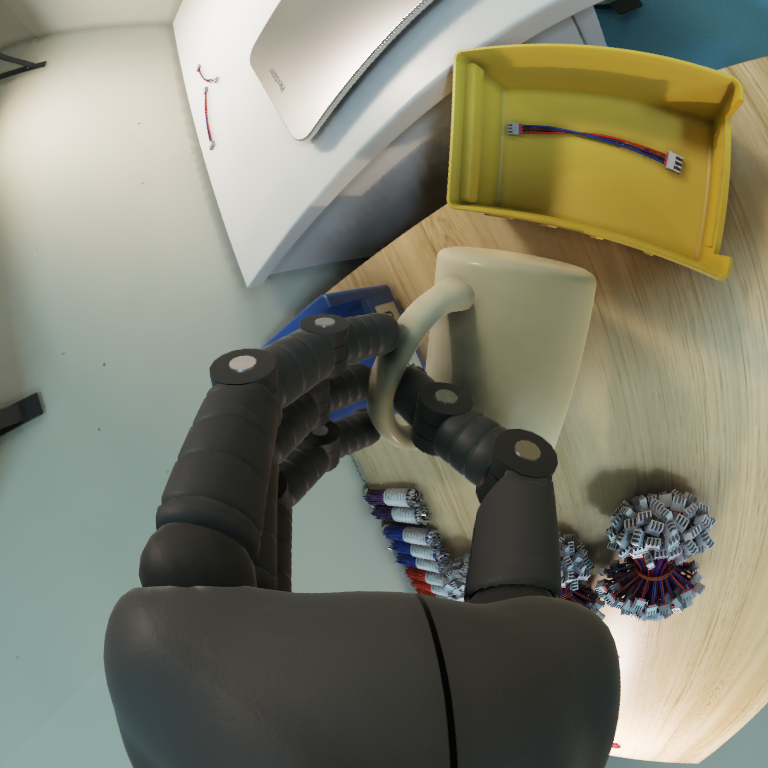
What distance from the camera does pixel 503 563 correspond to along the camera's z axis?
6.1cm

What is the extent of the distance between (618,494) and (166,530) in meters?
0.281

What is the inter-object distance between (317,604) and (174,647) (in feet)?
0.059

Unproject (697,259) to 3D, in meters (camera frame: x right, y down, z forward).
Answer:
(0.176, -0.070, 0.116)

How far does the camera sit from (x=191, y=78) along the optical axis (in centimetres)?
30.8

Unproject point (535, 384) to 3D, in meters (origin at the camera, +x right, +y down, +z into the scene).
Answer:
(0.061, 0.000, 0.123)

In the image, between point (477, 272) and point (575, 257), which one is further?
point (575, 257)

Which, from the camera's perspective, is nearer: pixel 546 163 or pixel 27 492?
pixel 546 163

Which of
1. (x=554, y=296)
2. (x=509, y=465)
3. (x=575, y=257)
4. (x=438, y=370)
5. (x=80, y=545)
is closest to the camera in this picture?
(x=509, y=465)

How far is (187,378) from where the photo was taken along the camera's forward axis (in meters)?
0.324

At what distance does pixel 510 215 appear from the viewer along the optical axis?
141mm

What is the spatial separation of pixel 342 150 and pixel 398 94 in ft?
0.208

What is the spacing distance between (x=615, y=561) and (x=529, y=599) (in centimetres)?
26.4

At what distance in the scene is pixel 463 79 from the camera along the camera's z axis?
124mm

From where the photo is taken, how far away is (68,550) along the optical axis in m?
0.193

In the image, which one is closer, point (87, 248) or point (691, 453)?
point (691, 453)

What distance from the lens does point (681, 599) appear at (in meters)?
0.141

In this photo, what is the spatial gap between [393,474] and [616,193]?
362mm

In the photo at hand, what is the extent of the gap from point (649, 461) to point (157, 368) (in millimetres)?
462

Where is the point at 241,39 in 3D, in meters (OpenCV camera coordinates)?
(-0.170, -0.411, 0.210)

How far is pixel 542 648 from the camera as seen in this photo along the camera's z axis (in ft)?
0.094

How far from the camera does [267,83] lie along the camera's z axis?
0.641 ft

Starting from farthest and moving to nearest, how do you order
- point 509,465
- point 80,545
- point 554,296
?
point 80,545 > point 554,296 > point 509,465
